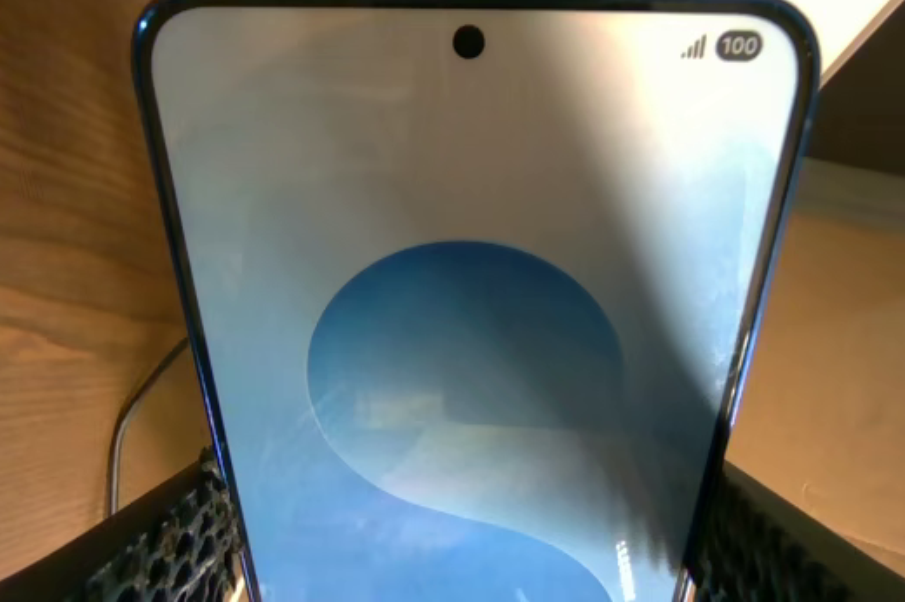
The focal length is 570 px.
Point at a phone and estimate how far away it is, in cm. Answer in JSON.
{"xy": [474, 167], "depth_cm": 6.9}
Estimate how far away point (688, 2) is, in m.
0.062
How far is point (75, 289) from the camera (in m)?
0.254
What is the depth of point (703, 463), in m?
0.086
